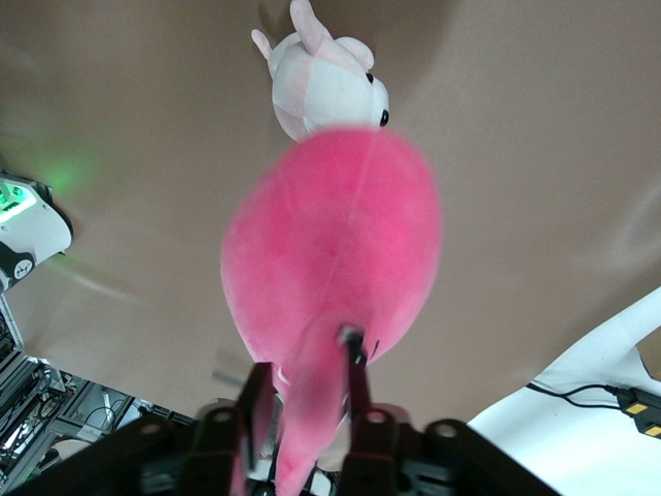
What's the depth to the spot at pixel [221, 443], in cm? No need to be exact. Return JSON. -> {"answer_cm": 11}
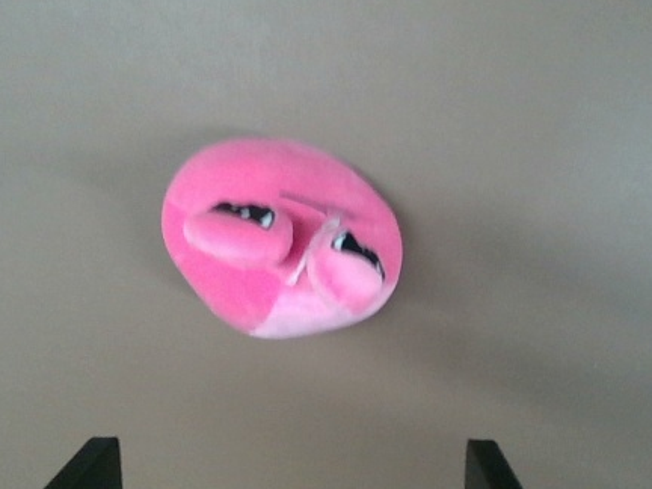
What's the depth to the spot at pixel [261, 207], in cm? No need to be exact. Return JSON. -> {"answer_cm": 35}
